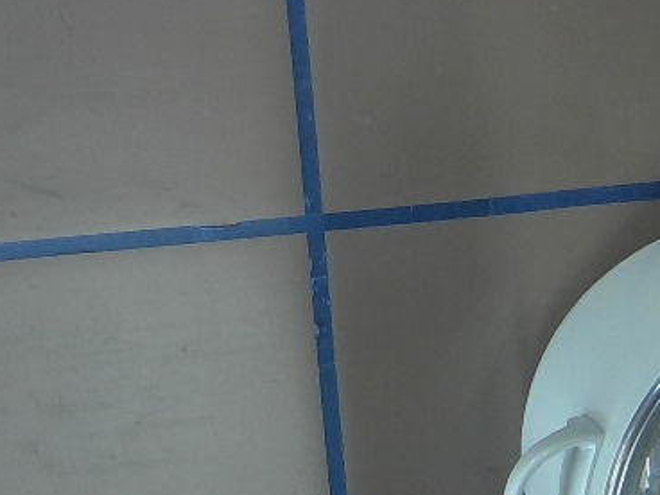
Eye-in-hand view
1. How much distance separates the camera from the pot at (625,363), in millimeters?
Roughly 365 mm.
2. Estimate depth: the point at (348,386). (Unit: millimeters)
The camera is 473 mm from the point at (348,386).
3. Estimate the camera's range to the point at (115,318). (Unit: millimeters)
Close to 462 mm.
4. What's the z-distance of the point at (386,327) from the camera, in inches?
The point at (386,327) sits about 18 in away.
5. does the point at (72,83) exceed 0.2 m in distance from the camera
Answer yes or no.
yes
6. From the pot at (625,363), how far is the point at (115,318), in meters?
Straight line: 0.27 m.
